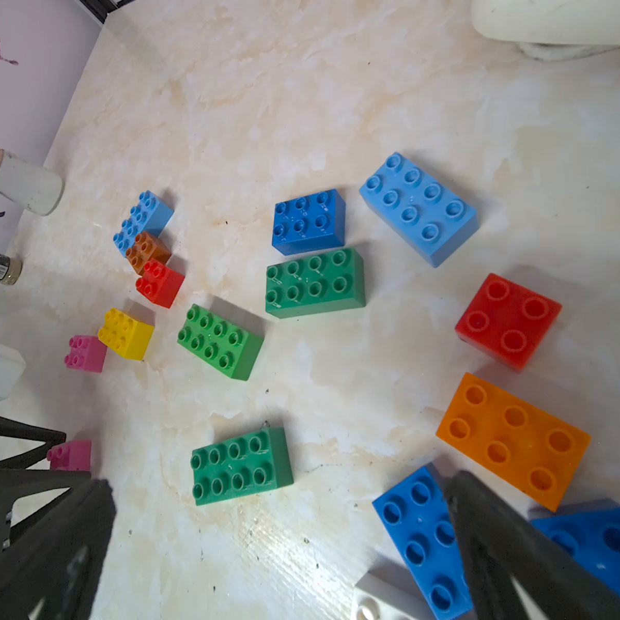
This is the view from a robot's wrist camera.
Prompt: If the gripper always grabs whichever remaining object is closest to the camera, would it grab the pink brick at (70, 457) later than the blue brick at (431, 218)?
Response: yes

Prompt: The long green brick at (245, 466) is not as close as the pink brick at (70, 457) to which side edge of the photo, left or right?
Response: left

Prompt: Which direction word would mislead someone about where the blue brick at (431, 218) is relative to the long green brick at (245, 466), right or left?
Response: left

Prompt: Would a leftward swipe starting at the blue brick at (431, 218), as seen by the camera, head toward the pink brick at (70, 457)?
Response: yes

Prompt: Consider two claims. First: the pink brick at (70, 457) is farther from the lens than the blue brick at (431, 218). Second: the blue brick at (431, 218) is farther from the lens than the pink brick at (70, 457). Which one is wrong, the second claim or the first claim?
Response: the second claim

